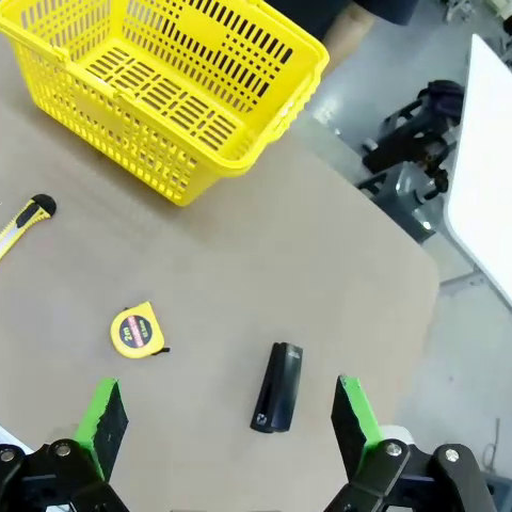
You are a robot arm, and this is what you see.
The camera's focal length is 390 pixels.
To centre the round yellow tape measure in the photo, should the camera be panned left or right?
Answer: Left.
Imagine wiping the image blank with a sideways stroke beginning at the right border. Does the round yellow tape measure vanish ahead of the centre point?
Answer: No.
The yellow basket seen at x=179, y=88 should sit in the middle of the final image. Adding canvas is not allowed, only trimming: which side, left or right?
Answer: Right.
